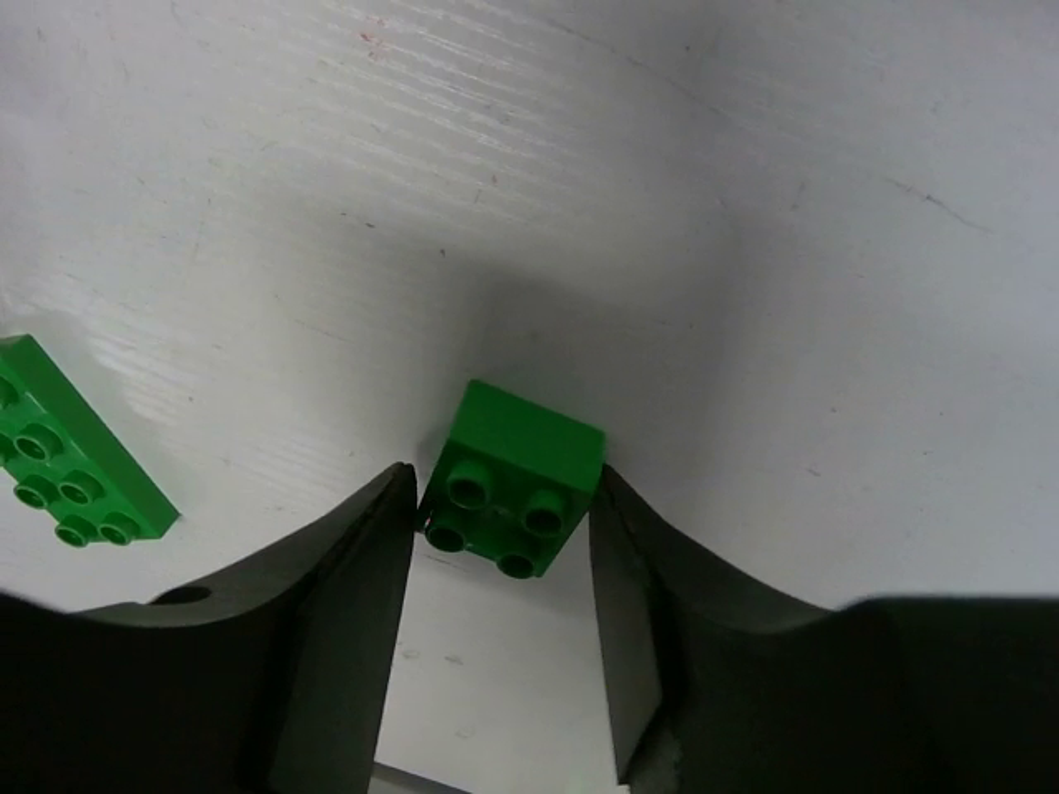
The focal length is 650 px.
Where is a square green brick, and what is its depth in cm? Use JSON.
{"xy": [513, 472], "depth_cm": 12.6}
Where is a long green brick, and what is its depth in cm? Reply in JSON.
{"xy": [75, 455], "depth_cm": 16.3}
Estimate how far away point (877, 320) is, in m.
0.113
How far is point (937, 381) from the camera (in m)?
0.118
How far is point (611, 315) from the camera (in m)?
0.122
